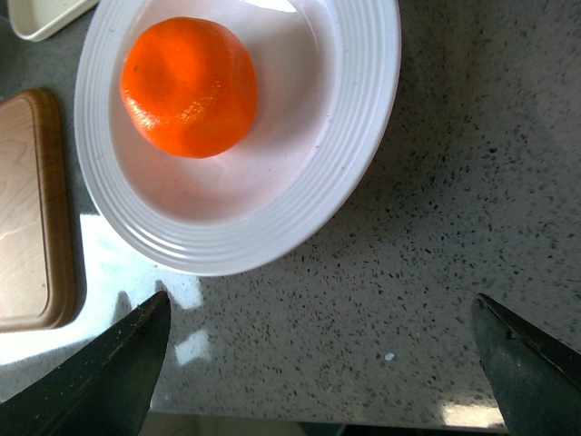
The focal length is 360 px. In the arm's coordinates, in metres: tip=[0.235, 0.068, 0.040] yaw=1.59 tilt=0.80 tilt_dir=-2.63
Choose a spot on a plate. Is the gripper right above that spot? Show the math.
Plate: at (224, 213)
Where the gripper would land: (389, 293)
Offset right in the picture ≈ -0.088 m
Offset up in the picture ≈ 0.044 m
Picture right, in the arm's axes = (cos(yaw), sin(yaw)) = (cos(1.59), sin(1.59)) = (-0.019, 1.000)
Picture up, in the arm's axes = (-sin(yaw), cos(yaw)) = (-1.000, -0.019)
Move = offset right × picture right + offset up × picture up = -0.088 × (-0.019, 1.000) + 0.044 × (-1.000, -0.019) = (-0.042, -0.089) m
Target = tip + move = (0.235, 0.068) + (-0.042, -0.089) = (0.193, -0.021) m
Distance to move = √((-0.042)² + (-0.089)²) = 0.098 m
Lined up (within 0.02 m)? 0.098 ≥ 0.02, so no
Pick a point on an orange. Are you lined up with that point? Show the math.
Orange: at (188, 77)
Where the gripper would land: (389, 293)
Offset right in the picture ≈ -0.079 m
Offset up in the picture ≈ 0.103 m
Picture right, in the arm's axes = (cos(yaw), sin(yaw)) = (cos(1.59), sin(1.59)) = (-0.019, 1.000)
Picture up, in the arm's axes = (-sin(yaw), cos(yaw)) = (-1.000, -0.019)
Move = offset right × picture right + offset up × picture up = -0.079 × (-0.019, 1.000) + 0.103 × (-1.000, -0.019) = (-0.101, -0.081) m
Target = tip + move = (0.235, 0.068) + (-0.101, -0.081) = (0.134, -0.013) m
Distance to move = √((-0.101)² + (-0.081)²) = 0.129 m
Lined up (within 0.02 m)? 0.129 ≥ 0.02, so no
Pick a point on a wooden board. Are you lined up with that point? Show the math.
Wooden board: at (37, 281)
Where the gripper would land: (389, 293)
Offset right in the picture ≈ -0.297 m
Offset up in the picture ≈ 0.002 m
Picture right, in the arm's axes = (cos(yaw), sin(yaw)) = (cos(1.59), sin(1.59)) = (-0.019, 1.000)
Picture up, in the arm's axes = (-sin(yaw), cos(yaw)) = (-1.000, -0.019)
Move = offset right × picture right + offset up × picture up = -0.297 × (-0.019, 1.000) + 0.002 × (-1.000, -0.019) = (0.004, -0.297) m
Target = tip + move = (0.235, 0.068) + (0.004, -0.297) = (0.239, -0.229) m
Distance to move = √(0.004² + (-0.297)²) = 0.297 m
Lined up (within 0.02 m)? 0.297 ≥ 0.02, so no
